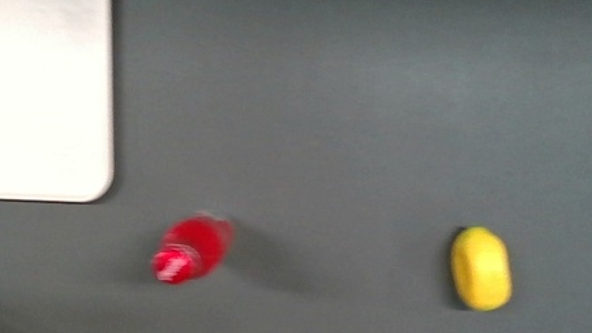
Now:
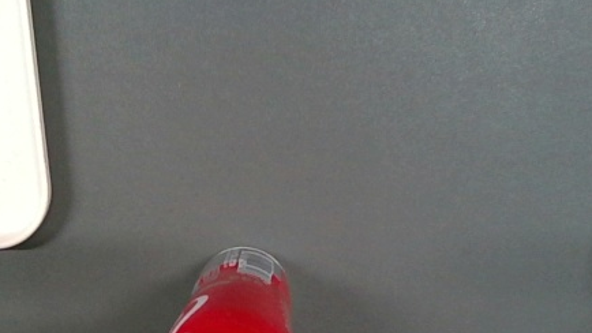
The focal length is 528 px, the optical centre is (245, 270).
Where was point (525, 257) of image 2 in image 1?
[358, 223]
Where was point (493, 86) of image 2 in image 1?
[338, 132]
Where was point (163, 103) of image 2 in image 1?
[171, 131]
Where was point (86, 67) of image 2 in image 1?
[133, 112]
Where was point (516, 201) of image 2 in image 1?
[352, 192]
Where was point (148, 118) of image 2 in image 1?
[162, 139]
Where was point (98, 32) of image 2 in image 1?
[141, 95]
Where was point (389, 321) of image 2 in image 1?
[285, 254]
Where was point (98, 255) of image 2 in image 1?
[131, 209]
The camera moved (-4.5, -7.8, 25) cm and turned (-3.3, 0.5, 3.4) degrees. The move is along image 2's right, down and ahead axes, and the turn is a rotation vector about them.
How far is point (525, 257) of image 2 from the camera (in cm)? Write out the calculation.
Same point in image 1: (358, 223)
Lens distortion: small
Without the rotation = (358, 223) rotated by (3.3, -0.5, -3.4) degrees = (350, 186)
Shift in x = 350 − 525 = -175 px
Pixels from centre = 350 − 245 = 105 px
Depth = (focal length × move right − pixels from centre × move ahead) ÷ shift = (528 × (-4.5) − 105 × 25) ÷ (-175) = (-2376 − 2625) ÷ (-175) = -5001 ÷ (-175) = 28.6 cm
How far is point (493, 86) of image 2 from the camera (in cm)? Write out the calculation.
Same point in image 1: (338, 132)
Lens distortion: small
Without the rotation = (338, 132) rotated by (3.3, -0.5, -3.4) degrees = (325, 94)
Shift in x = 325 − 493 = -168 px
Pixels from centre = 325 − 245 = 80 px
Depth = (focal length × move right − pixels from centre × move ahead) ÷ shift = (528 × (-4.5) − 80 × 25) ÷ (-168) = (-2376 − 2000) ÷ (-168) = -4376 ÷ (-168) = 26.0 cm
